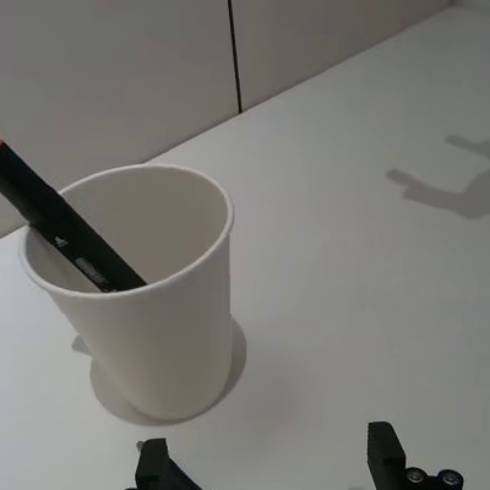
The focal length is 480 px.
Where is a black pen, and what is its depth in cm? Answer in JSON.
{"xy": [53, 217], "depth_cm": 20.2}
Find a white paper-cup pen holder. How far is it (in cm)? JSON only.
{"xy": [162, 338], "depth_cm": 20.0}
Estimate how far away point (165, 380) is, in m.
0.225
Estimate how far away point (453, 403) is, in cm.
25.2
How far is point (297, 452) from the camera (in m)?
0.234
